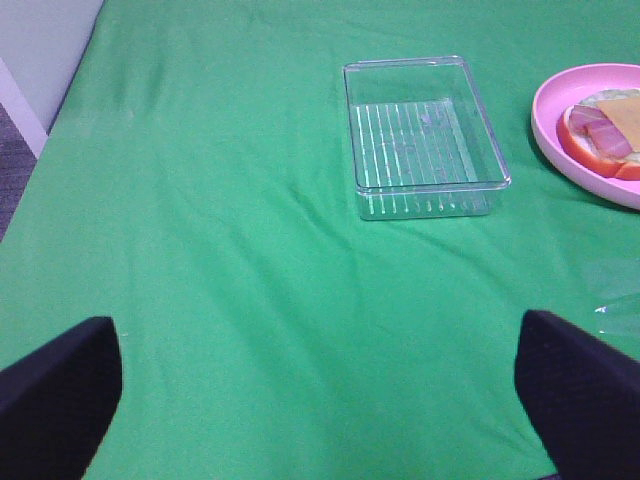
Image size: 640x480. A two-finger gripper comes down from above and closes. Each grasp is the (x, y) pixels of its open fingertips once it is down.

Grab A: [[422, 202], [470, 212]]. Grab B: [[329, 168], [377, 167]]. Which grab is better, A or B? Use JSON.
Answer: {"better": "B", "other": "too_narrow"}

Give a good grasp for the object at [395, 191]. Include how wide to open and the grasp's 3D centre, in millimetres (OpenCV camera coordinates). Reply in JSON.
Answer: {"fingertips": [[339, 151], [364, 148]], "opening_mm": 26, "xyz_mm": [35, -71, 509]}

